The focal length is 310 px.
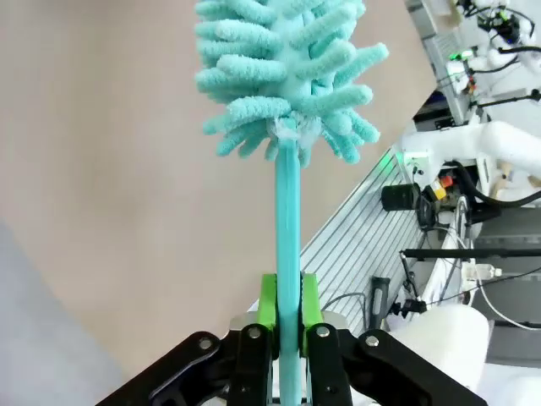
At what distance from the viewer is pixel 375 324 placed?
2.615 ft

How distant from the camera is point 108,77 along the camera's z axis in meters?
0.272

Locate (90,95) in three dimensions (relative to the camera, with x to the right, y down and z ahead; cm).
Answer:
(-18.4, -11.5, 26.1)

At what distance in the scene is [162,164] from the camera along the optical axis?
1.034 ft

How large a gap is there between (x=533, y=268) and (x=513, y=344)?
920mm

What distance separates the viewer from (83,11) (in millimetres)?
244

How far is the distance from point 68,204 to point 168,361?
0.232 meters

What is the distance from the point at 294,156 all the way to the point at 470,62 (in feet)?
6.899

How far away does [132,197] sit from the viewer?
11.51 inches

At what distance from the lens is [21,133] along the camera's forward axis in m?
0.215

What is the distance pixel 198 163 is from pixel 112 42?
0.175 m

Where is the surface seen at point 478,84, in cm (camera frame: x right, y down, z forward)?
(185.9, -111.1, 215.5)

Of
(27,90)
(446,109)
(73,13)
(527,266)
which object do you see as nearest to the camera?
(27,90)

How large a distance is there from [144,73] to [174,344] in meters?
0.307

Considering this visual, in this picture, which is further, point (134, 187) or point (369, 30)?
point (369, 30)

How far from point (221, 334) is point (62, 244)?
0.212 metres

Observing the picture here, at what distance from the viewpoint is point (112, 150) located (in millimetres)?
279

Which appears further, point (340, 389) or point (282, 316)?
point (282, 316)

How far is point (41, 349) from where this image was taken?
0.731 ft

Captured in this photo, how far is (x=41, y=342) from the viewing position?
0.224 meters

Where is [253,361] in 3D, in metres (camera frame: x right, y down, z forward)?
(-0.006, 0.050, 0.092)

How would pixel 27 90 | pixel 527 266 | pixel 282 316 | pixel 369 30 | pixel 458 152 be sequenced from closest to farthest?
pixel 282 316
pixel 27 90
pixel 369 30
pixel 458 152
pixel 527 266

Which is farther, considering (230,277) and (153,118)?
(230,277)
